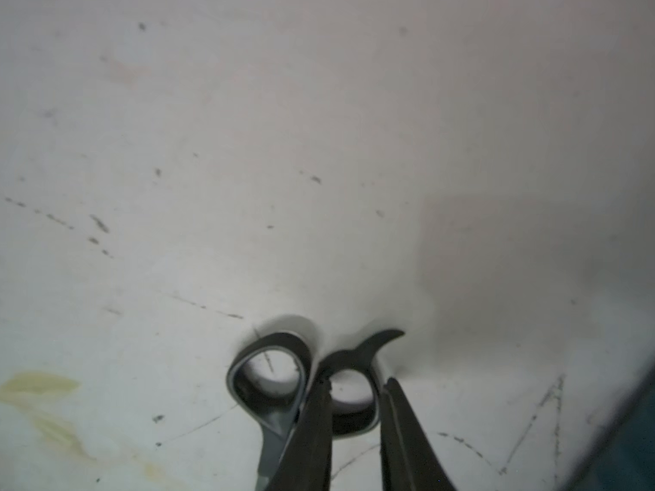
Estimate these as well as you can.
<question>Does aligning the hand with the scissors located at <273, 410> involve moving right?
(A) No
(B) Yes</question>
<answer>A</answer>
